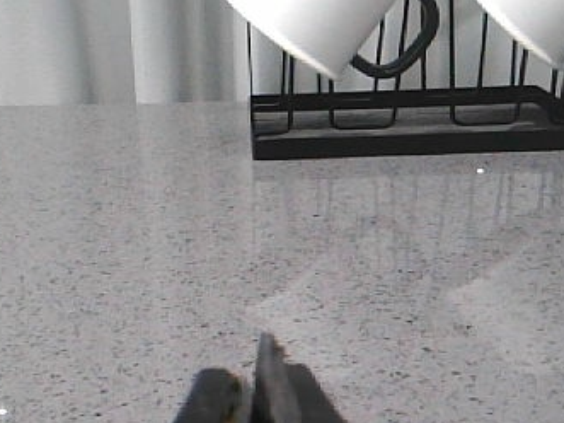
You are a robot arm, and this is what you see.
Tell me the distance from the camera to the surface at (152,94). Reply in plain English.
Approximately 70.7cm.
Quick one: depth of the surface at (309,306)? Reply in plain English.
Roughly 35.6cm from the viewpoint.
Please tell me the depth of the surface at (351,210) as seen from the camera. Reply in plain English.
Close to 46.2cm.
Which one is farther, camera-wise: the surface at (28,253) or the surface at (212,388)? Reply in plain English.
The farther one is the surface at (28,253).
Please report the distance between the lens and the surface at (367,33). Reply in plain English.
Depth: 51.6cm.
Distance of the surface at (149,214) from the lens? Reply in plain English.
The depth is 46.3cm.
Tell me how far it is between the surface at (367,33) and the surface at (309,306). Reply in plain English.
Around 22.2cm, point to point.
